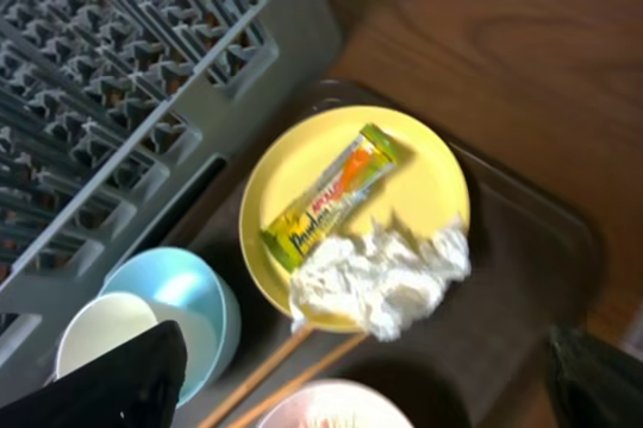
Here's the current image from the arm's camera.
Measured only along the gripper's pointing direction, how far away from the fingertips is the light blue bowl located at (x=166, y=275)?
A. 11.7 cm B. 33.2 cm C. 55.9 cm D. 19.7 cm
D
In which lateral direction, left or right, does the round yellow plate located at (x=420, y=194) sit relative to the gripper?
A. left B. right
B
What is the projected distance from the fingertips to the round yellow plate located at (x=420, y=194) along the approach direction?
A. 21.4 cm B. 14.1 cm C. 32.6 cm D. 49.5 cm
A
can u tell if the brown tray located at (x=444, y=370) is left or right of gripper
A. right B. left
A
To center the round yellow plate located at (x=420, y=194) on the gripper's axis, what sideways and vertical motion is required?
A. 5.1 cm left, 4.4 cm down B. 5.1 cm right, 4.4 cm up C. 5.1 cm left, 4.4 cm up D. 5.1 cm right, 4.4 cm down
D
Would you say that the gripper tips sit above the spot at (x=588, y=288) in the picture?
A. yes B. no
B
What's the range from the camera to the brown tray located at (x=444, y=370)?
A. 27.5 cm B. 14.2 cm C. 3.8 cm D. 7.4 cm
A
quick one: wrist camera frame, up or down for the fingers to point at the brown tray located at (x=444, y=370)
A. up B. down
B
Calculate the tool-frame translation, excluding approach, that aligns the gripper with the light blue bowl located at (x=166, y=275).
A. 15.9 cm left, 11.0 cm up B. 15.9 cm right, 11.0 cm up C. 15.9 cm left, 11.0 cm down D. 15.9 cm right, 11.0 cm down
C
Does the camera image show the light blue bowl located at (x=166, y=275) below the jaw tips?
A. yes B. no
B
